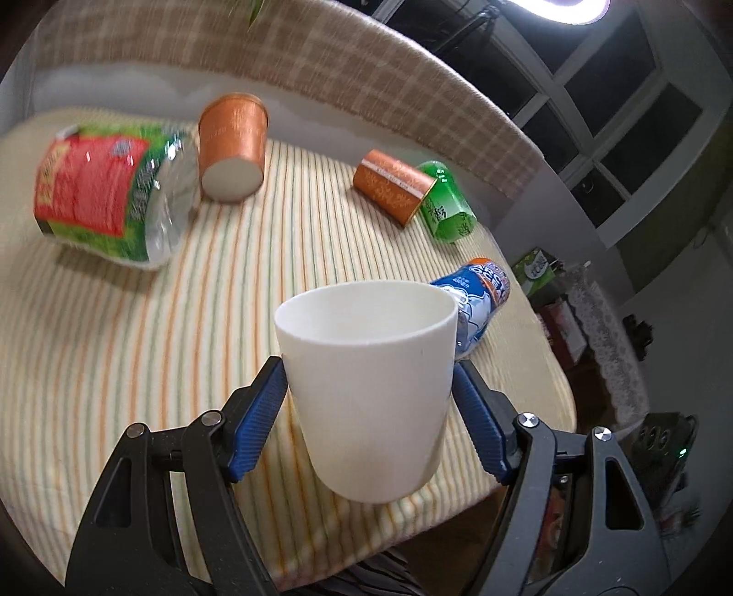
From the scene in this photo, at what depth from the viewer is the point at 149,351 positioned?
4.79 inches

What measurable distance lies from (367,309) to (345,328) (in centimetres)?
1.5

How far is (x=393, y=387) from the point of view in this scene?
8.4 cm

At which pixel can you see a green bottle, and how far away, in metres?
(446, 208), 0.346 metres

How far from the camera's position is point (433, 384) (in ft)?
0.302

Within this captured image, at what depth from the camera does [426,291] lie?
0.129 metres

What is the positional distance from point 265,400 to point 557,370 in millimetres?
441

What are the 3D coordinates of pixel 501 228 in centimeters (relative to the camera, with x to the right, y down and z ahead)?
(34.0, -15.5, 64.8)

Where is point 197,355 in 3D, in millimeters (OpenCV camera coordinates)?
(-98, 38, 139)

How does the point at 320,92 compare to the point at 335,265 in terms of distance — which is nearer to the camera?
the point at 335,265

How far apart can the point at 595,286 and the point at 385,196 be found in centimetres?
107.5

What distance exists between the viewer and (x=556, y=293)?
2.655 feet

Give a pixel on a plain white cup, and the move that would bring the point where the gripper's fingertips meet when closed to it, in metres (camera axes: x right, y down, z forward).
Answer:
(366,394), offset (0.000, -0.002, -0.046)

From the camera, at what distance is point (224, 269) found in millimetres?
180

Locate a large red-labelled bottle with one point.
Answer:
(110, 192)

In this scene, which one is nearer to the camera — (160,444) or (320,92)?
(160,444)

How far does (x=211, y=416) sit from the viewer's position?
70 millimetres

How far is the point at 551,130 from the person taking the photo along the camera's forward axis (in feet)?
3.954

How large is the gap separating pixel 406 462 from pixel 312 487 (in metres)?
0.072

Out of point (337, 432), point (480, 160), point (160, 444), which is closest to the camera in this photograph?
point (160, 444)
